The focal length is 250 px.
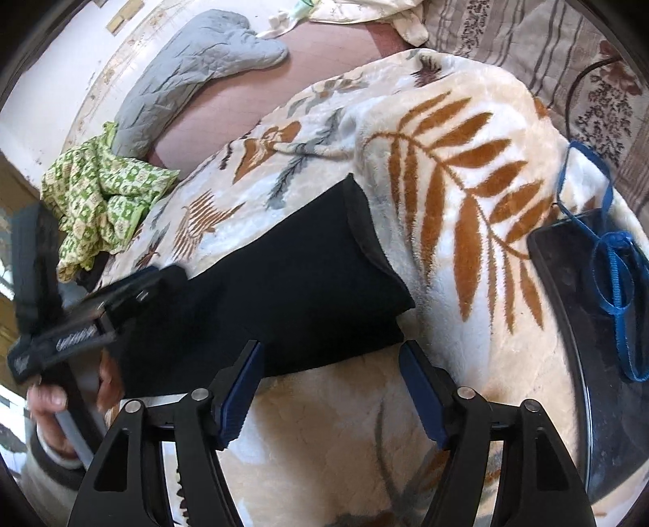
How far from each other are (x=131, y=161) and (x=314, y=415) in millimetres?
779

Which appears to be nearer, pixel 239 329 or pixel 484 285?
pixel 484 285

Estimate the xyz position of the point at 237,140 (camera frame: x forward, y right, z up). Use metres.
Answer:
(0.401, -0.180, 0.266)

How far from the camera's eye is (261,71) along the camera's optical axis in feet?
1.295

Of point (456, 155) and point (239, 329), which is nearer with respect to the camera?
point (456, 155)

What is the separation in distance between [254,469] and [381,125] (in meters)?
0.244

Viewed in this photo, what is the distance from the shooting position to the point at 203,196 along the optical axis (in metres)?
0.375

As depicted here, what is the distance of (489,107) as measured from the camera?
10.2 cm

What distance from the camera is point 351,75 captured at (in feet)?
1.211

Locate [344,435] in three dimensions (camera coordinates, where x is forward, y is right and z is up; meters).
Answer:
(0.116, 0.008, -0.084)

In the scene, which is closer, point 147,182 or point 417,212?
point 417,212

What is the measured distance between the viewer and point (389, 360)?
0.125 meters

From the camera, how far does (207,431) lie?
59 mm

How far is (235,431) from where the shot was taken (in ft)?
0.229

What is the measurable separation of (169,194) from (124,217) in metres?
0.148

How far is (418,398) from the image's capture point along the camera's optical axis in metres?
0.087

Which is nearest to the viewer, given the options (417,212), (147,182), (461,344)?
(461,344)

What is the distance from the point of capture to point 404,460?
0.317ft

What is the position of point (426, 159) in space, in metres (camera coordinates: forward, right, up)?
(0.115, 0.051, 0.064)

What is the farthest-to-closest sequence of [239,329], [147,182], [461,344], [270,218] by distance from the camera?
[147,182] → [270,218] → [239,329] → [461,344]

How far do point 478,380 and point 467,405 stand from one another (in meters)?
0.038

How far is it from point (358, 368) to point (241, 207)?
0.794 feet

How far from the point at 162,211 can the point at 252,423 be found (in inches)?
21.38
